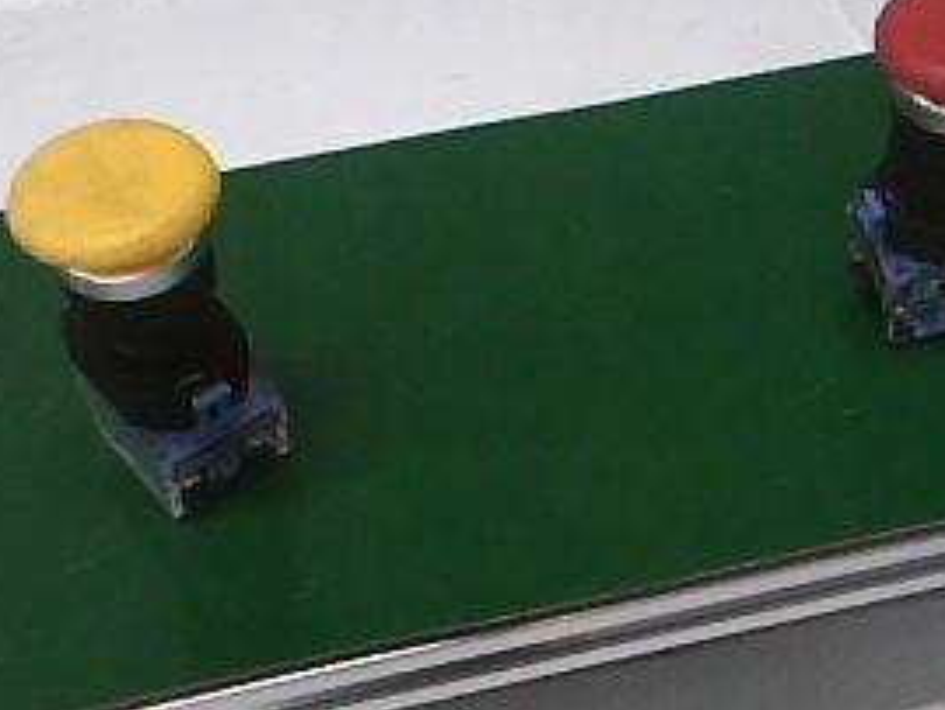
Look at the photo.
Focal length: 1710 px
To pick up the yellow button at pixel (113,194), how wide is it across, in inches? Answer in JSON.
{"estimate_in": 1.4}
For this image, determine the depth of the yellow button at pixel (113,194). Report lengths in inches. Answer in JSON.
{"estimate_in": 12.0}
